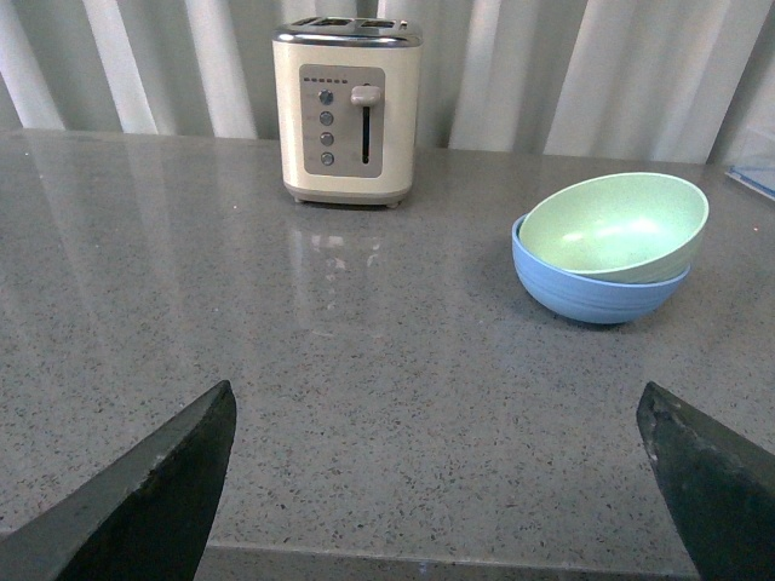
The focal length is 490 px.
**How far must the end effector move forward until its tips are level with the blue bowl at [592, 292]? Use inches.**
8.5

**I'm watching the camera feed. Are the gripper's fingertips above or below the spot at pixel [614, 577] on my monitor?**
Above.

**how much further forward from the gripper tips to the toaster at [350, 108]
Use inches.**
17.3

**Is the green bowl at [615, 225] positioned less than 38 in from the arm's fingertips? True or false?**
True.

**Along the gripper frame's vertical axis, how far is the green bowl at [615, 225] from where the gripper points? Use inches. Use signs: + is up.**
-3.5

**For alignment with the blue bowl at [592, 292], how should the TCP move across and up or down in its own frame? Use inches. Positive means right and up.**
[5.3, -3.8]

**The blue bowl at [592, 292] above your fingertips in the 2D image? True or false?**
True.

